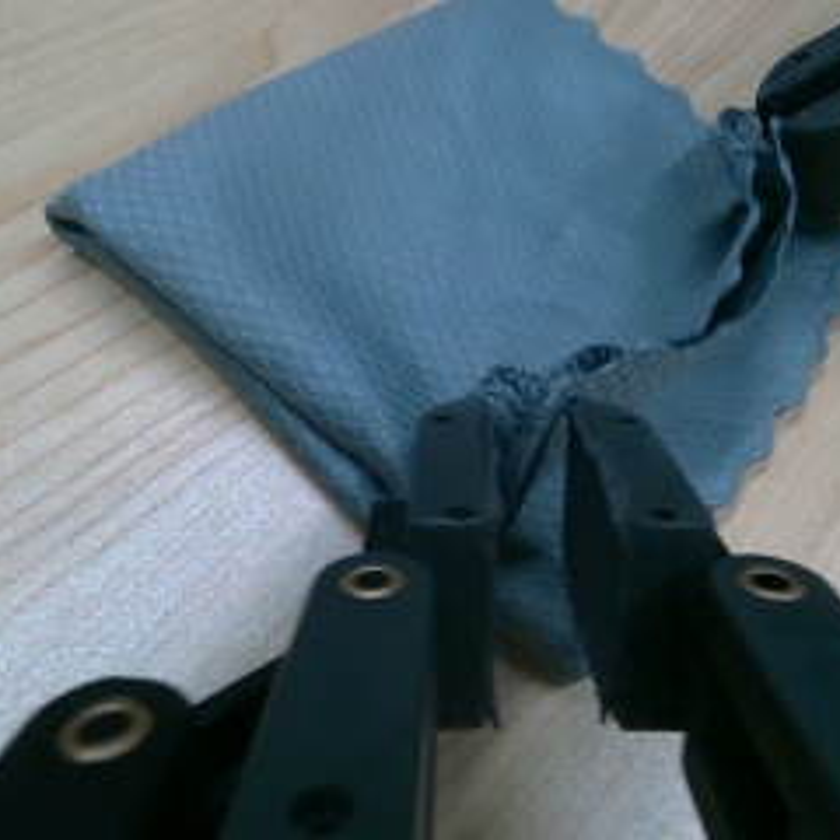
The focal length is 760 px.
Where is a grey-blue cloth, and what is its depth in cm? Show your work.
Position in the image: (460, 218)
Edges: (295, 72), (736, 487)
Size in pixels = sqrt((736 - 295)**2 + (487 - 72)**2) = 606 px
True size ~ 11.6 cm
Distance from the camera = focal length * true size / size in pixels = 760 * 11.6 / 606 = 14.5 cm
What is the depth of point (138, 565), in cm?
10.8
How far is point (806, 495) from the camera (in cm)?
13.1
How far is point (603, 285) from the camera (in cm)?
14.2
